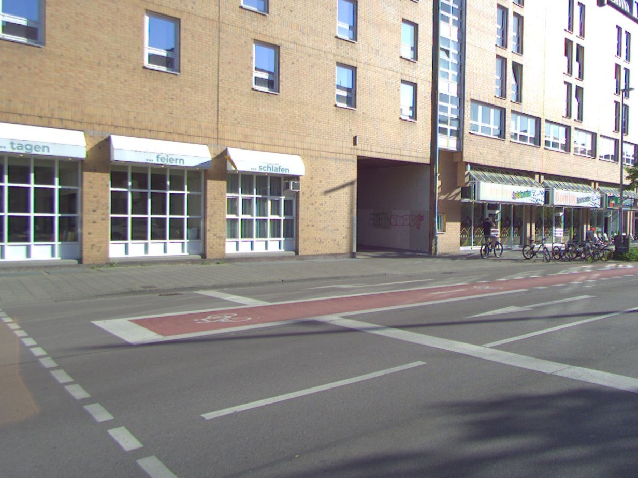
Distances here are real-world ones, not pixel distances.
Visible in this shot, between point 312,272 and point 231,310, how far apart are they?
21.2ft

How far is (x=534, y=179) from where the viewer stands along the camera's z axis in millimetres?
30211

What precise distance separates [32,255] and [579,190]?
31.1 metres

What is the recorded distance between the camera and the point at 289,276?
14806mm

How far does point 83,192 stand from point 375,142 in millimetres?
12020

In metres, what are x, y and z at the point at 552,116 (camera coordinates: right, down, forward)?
(14.78, -7.47, 31.43)

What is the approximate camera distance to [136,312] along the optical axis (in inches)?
369

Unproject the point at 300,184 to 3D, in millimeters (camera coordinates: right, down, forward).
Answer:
(-700, -2061, 20169)

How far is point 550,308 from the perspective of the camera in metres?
9.41

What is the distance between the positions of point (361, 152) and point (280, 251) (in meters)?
5.63

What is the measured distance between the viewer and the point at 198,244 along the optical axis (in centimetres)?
1818

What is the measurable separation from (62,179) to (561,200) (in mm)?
27605

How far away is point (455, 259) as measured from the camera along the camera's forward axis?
21785mm

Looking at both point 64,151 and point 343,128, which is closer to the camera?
point 64,151

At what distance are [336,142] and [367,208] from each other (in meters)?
8.20

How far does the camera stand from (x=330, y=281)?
14.6 meters

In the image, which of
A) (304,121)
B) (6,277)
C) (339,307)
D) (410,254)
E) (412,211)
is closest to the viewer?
(339,307)

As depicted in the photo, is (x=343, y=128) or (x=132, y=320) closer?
(x=132, y=320)

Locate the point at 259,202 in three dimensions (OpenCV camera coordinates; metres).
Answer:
(-2.23, -1.34, 19.72)

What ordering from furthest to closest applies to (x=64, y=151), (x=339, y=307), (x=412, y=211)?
(x=412, y=211), (x=64, y=151), (x=339, y=307)

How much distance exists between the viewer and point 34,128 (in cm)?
1481

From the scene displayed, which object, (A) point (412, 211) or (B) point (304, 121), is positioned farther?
(A) point (412, 211)

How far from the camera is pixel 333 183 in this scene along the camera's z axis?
21234 mm
